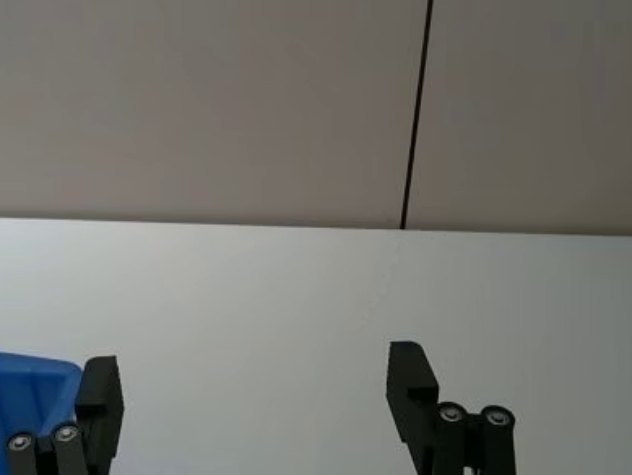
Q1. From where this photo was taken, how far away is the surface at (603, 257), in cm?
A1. 56.3 cm.

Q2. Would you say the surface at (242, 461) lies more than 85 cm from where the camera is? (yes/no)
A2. No.

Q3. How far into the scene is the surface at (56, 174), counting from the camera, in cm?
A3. 55.7 cm.

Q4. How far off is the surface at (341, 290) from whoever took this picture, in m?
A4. 0.510 m.

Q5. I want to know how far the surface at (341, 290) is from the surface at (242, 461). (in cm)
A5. 17.3 cm.

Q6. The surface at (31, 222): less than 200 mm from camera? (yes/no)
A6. No.

